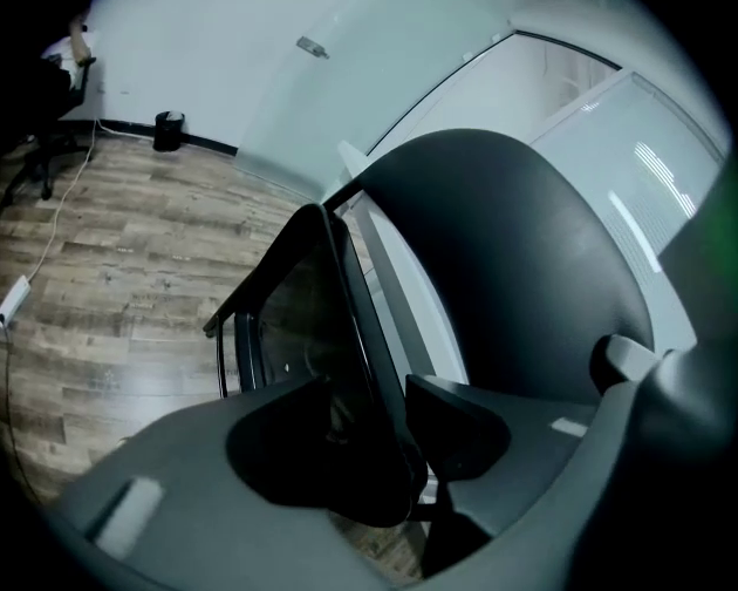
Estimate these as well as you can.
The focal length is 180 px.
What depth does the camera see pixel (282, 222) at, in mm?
1129 mm
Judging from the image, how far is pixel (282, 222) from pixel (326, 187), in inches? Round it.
23 in
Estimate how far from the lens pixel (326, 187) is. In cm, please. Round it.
142 cm
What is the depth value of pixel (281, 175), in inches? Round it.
47 in
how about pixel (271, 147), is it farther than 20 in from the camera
yes
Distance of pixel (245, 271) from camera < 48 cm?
no
